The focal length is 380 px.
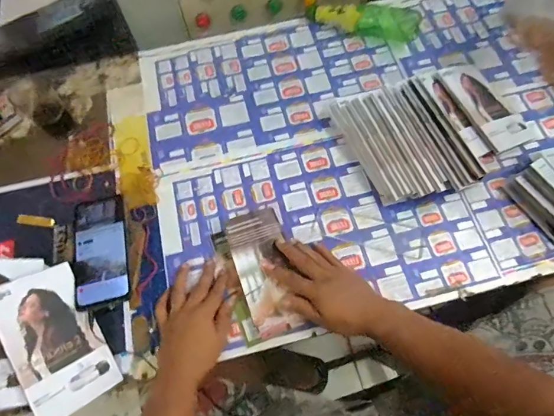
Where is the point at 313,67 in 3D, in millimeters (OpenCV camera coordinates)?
(69, -268, 720)

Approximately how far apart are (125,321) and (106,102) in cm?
41.5

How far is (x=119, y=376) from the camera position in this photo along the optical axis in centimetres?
50.8

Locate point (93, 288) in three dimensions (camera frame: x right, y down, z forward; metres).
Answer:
(-0.249, 0.109, 0.510)

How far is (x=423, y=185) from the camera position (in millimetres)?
552

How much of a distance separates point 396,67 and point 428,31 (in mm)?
120

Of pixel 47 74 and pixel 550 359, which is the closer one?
pixel 550 359

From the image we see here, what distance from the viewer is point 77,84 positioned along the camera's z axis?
719 mm

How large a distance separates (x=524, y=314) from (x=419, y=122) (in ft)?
1.01

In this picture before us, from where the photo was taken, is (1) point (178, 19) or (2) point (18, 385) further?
(1) point (178, 19)

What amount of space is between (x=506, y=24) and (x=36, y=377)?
37.94 inches

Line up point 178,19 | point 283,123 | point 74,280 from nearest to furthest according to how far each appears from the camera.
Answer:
1. point 74,280
2. point 283,123
3. point 178,19

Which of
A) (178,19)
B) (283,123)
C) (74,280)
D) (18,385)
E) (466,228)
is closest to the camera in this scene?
(18,385)

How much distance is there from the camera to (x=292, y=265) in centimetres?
53.8

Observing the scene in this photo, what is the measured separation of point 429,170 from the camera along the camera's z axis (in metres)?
0.55

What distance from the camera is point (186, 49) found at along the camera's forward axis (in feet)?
2.51

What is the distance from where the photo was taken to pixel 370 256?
57.2 centimetres

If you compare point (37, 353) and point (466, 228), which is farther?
point (466, 228)

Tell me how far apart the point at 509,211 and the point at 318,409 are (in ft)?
1.37

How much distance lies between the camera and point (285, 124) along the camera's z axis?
2.207 ft

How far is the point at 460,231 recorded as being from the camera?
0.58m

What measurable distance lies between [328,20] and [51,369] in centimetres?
73.1

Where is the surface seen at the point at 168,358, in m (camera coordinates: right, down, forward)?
(-0.138, 0.190, 0.476)
